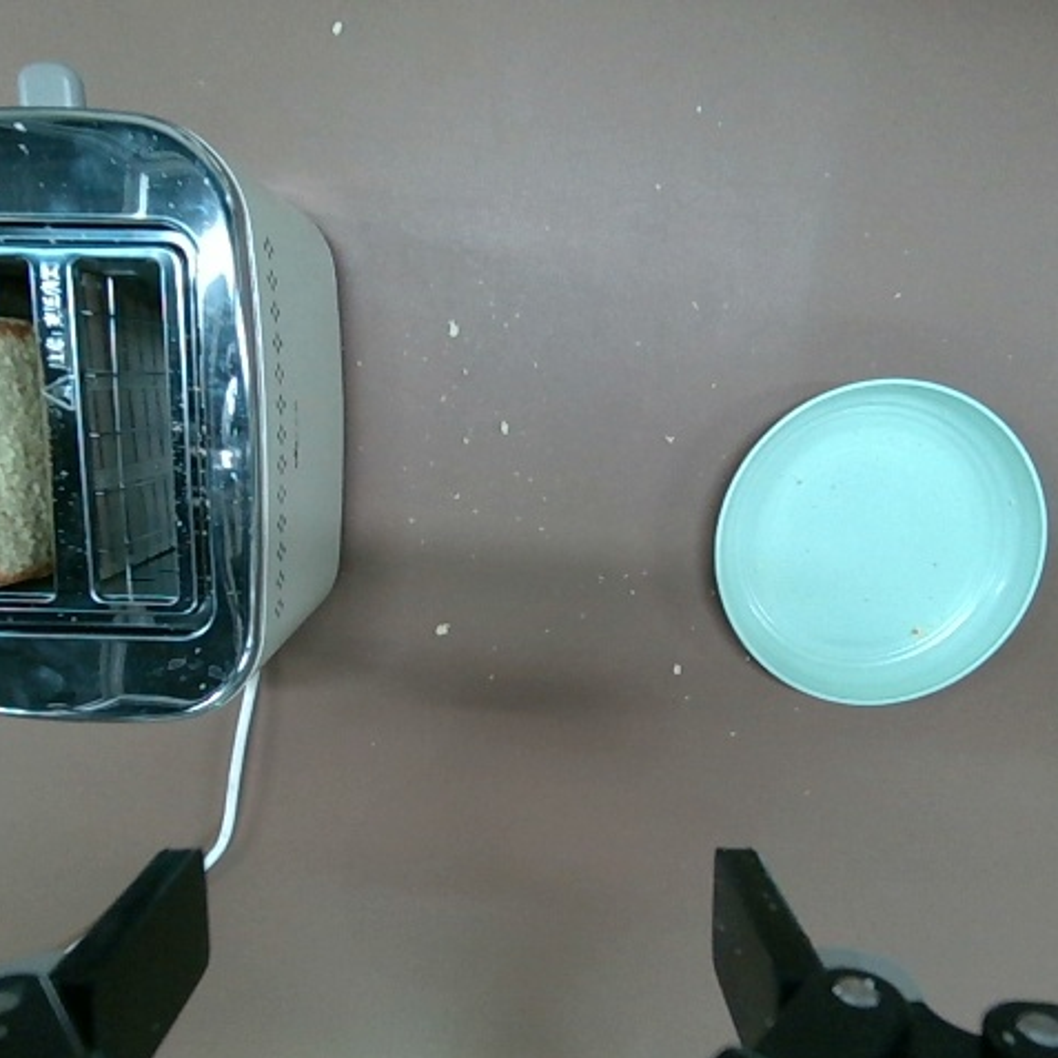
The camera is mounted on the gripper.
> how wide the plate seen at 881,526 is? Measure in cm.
20
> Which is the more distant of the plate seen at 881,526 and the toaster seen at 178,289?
plate
